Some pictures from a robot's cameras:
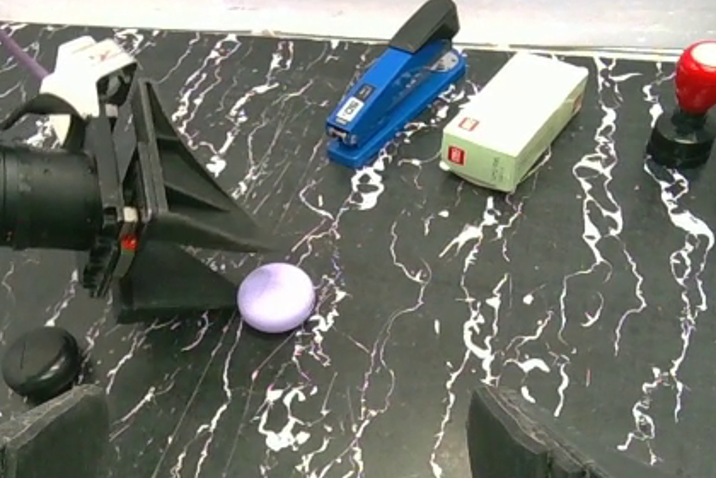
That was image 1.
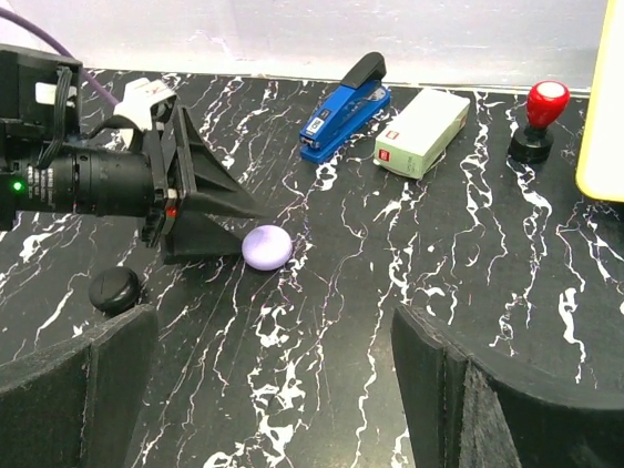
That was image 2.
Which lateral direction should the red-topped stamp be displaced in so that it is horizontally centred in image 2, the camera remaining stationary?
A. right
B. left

B.

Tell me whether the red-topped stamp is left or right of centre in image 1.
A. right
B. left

A.

